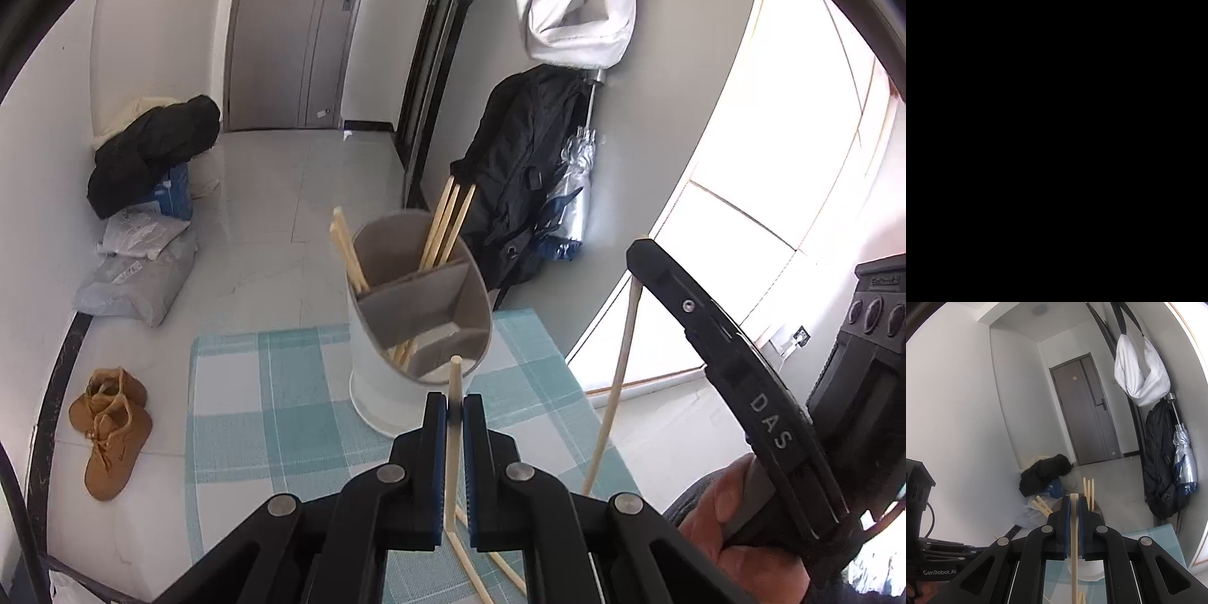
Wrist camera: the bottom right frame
**Question:** Relative to the camera, is pixel (1194, 427) farther off than pixel (1061, 431)?
1. Yes 2. No
**Answer:** 2.

**Question:** Relative to the camera, is pixel (1073, 482) farther off than pixel (1050, 473)?
1. Yes 2. No
**Answer:** 1.

**Question:** Relative to the camera, is pixel (1017, 436) farther off than pixel (1113, 493)?
1. Yes 2. No
**Answer:** 1.

**Question:** depth of pixel (1072, 481)
1. 0.90 m 2. 1.80 m 3. 0.45 m 4. 3.60 m
**Answer:** 2.

